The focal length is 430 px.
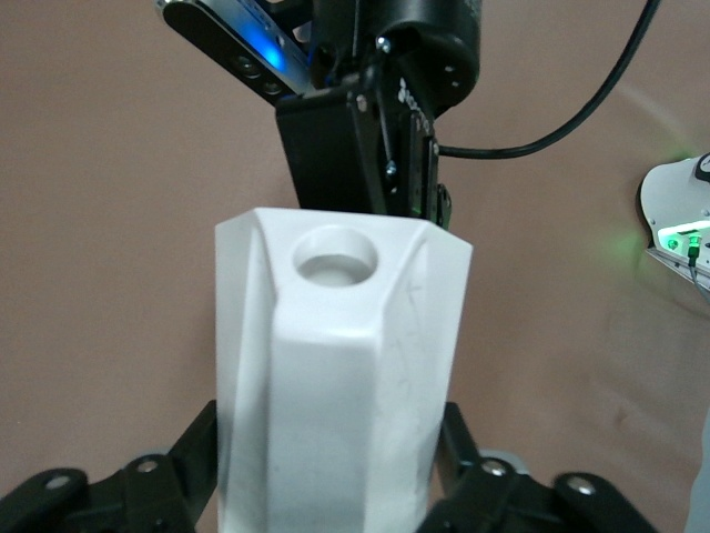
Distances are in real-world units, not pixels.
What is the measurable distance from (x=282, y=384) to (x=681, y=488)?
0.82 m

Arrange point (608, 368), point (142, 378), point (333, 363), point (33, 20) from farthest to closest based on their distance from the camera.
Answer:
point (608, 368) → point (33, 20) → point (142, 378) → point (333, 363)

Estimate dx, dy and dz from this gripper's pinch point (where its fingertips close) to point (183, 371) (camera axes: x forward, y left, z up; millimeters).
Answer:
(344, 197, -57)

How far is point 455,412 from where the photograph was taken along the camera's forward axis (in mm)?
145

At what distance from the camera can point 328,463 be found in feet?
0.33

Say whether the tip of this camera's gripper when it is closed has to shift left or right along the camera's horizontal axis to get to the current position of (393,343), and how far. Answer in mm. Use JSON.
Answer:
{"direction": "right", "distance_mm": 19}

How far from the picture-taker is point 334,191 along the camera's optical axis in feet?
0.50

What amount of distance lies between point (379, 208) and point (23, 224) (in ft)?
1.71

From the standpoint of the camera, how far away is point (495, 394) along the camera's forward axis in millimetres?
608

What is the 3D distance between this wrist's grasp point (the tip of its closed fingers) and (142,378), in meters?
0.41

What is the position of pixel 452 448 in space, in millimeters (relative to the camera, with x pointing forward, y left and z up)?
(126, -27, -52)

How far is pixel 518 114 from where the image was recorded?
2.271ft

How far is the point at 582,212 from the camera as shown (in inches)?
27.56

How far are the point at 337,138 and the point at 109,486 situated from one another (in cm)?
11.8

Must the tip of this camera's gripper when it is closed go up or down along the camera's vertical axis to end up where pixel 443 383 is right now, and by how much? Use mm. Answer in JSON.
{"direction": "up", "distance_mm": 29}

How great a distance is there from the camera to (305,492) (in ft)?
0.33

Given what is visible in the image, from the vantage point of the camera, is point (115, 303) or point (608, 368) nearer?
point (115, 303)

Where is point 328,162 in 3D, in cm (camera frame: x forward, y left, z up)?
(14.6, 1.0, 3.7)

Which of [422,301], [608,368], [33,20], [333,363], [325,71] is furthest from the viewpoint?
[608,368]

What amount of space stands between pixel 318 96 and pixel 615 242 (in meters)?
0.72

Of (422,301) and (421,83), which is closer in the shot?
(422,301)

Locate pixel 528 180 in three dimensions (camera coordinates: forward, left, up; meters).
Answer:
(0.683, -0.271, 0.145)

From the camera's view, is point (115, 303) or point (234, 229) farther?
point (115, 303)

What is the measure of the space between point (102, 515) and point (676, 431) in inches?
32.63

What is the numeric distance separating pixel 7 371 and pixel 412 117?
529 mm

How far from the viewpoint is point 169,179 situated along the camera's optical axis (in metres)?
0.54

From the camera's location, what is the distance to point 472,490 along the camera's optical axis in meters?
0.10
